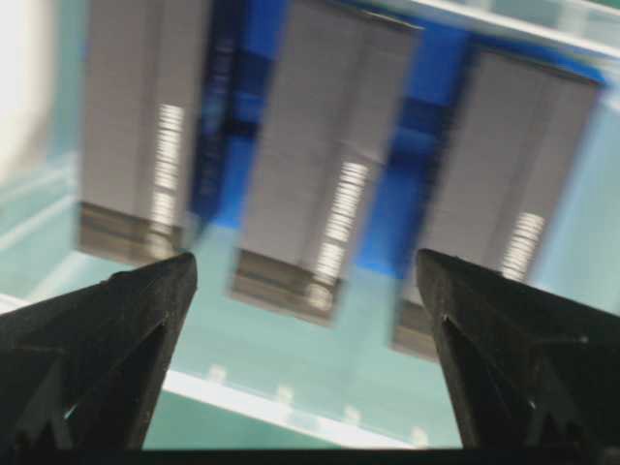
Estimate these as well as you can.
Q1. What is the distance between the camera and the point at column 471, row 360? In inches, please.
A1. About 5 in.

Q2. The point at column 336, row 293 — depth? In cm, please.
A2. About 30 cm.

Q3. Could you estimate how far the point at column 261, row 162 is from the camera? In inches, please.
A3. About 11 in.

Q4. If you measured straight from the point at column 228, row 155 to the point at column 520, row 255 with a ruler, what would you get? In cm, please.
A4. About 18 cm.

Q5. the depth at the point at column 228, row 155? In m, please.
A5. About 0.37 m.

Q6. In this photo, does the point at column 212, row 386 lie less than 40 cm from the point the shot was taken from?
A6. Yep.

